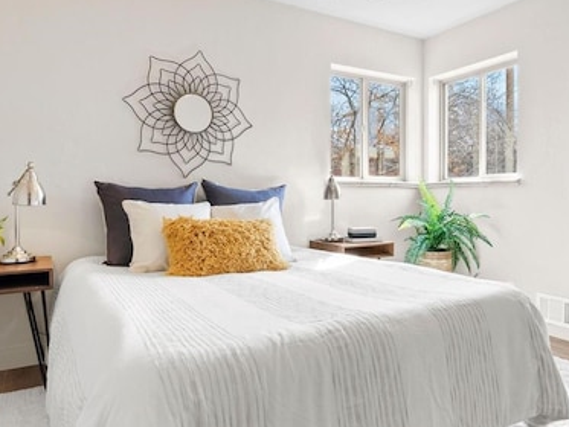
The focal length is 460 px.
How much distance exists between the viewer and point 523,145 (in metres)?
3.39

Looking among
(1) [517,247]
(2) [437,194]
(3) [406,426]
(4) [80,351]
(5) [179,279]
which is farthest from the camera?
(2) [437,194]

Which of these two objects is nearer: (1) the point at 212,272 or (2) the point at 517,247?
(1) the point at 212,272

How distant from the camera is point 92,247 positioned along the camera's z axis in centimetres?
307

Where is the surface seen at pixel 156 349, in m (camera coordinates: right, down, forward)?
(-0.31, 0.34, 1.21)

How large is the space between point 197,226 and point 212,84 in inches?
54.1

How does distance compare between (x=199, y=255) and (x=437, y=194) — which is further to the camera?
(x=437, y=194)

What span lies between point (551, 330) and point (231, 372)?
293cm

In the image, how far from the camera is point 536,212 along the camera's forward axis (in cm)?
331

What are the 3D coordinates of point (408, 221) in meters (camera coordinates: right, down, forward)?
(1.09, 0.07, 3.97)

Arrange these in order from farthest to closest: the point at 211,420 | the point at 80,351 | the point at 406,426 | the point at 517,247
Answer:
the point at 517,247
the point at 80,351
the point at 406,426
the point at 211,420

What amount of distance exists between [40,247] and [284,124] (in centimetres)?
187

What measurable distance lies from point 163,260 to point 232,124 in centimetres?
132

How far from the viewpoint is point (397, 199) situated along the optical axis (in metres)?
4.26

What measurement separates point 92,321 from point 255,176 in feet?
6.65

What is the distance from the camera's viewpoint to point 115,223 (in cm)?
277

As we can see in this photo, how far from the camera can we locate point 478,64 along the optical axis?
3.76m

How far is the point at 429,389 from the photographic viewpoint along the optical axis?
4.81 ft

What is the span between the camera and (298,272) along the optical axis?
2.36 m

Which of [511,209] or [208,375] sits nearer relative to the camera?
[208,375]

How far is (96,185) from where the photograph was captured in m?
2.91

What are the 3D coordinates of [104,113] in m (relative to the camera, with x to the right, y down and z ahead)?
(-1.14, -0.65, 3.07)

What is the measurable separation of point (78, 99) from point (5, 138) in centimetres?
46
